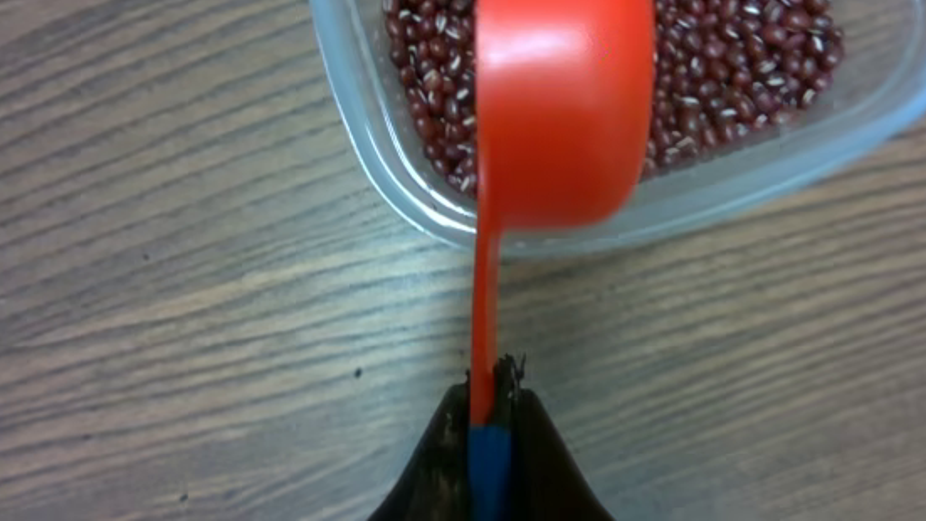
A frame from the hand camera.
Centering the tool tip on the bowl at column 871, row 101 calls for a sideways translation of 3.7 inches to the right.
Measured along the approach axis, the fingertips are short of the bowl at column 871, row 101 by 2.7 inches.
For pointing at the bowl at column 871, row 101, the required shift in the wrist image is up.
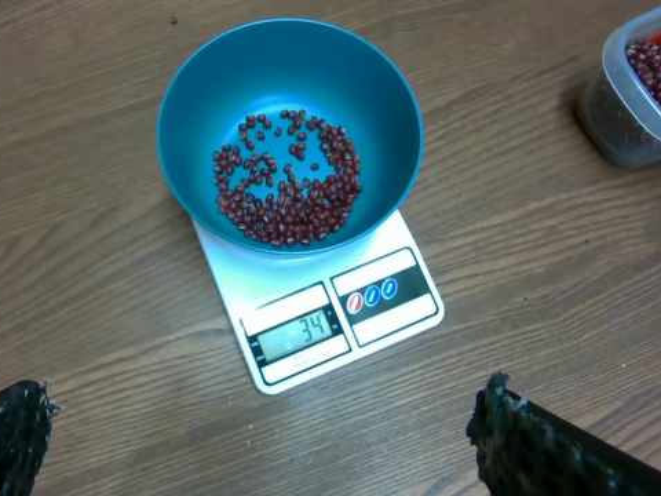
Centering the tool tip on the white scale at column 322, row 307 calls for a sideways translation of 1.6 inches to the right.
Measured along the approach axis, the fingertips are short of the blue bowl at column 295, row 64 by 11.2 inches.
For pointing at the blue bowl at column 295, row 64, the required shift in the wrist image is up.
